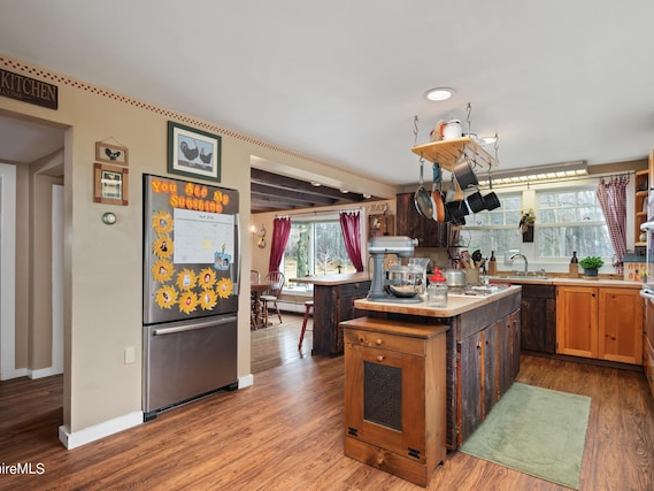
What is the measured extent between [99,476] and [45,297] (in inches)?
105

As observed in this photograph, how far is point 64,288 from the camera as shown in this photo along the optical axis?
248 cm

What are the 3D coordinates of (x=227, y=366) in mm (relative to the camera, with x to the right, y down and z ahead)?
(-878, 1059, 3297)

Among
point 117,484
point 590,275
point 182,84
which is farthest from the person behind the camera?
point 590,275

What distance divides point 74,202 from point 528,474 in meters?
3.19

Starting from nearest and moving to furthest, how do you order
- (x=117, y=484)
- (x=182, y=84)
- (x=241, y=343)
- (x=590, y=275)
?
(x=117, y=484)
(x=182, y=84)
(x=241, y=343)
(x=590, y=275)

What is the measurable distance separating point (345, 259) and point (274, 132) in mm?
4301

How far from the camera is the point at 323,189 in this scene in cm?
602

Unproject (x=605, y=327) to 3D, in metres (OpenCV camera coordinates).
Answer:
(3.03, 0.89, 4.11)

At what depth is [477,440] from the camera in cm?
249

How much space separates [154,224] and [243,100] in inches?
44.1

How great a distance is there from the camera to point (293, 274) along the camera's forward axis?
8.27 metres

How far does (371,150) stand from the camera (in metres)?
4.07

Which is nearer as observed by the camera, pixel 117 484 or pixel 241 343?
pixel 117 484

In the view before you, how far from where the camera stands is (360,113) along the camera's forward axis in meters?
2.98

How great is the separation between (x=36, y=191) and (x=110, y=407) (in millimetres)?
2665

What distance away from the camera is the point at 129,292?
2.68 metres

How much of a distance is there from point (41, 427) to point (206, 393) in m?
1.15

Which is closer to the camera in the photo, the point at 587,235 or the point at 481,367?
the point at 481,367

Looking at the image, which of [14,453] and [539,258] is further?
[539,258]

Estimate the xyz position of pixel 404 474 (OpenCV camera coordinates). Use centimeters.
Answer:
(42, 125, 206)

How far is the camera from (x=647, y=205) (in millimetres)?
3641

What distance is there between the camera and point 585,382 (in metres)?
3.64
